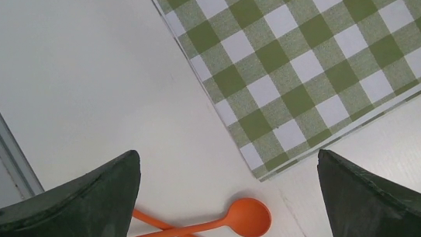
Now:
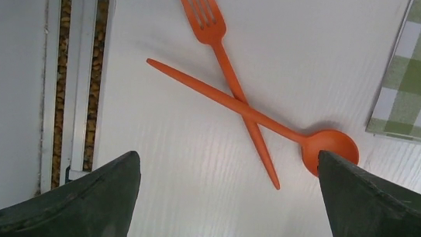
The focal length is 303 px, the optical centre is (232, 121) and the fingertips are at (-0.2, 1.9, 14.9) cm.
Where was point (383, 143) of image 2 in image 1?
[281, 179]
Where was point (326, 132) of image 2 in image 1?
[233, 205]
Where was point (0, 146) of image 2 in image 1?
out of view
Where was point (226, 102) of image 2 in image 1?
[160, 236]
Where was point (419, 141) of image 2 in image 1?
[303, 157]
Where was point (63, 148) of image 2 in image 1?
out of view
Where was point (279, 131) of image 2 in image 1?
[208, 228]
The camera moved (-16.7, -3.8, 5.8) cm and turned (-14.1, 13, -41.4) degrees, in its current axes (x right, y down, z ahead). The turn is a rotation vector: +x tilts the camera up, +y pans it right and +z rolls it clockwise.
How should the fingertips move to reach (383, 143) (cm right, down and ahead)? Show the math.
Match in image 1: (281, 179)
Lens distortion: small
Corrected for the turn = (281, 179) rotated by (14.1, -13, 41.4) degrees = (193, 103)
Shift in x = 193 − 383 = -190 px
Pixels from centre = 193 − 232 = -39 px
Depth = (focal length × move right − pixels from centre × move ahead) ÷ shift = (303 × (-16.7) − (-39) × 5.8) ÷ (-190) = (-5060.1 − (-226.2)) ÷ (-190) = -4833.9 ÷ (-190) = 25.4 cm
Right of the camera ≈ 12.8 cm
Down from the camera ≈ 1.9 cm
Offset = (right, down, depth) − fingertips = (12.8, 1.9, 25.4) − (-0.2, 1.9, 14.9) = (13.0, 0.0, 10.5) cm
Between the fingers? no
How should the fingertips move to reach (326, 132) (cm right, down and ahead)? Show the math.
Match in image 1: (233, 205)
Lens distortion: small
Corrected for the turn = (233, 205) rotated by (14.1, -13, 41.4) degrees = (139, 92)
Shift in x = 139 − 326 = -187 px
Pixels from centre = 139 − 232 = -93 px
Depth = (focal length × move right − pixels from centre × move ahead) ÷ shift = (303 × (-16.7) − (-93) × 5.8) ÷ (-187) = (-5060.1 − (-539.4)) ÷ (-187) = -4520.7 ÷ (-187) = 24.2 cm
Right of the camera = (x − centre x) × depth ÷ focal length = (326 − 232) × 24.2 ÷ 303 = 7.5 cm
Down from the camera = (y − centre y) × depth ÷ focal length = (132 − 121) × 24.2 ÷ 303 = 0.9 cm
Offset = (right, down, depth) − fingertips = (7.5, 0.9, 24.2) − (-0.2, 1.9, 14.9) = (7.7, -1.0, 9.3) cm
Between the fingers? no
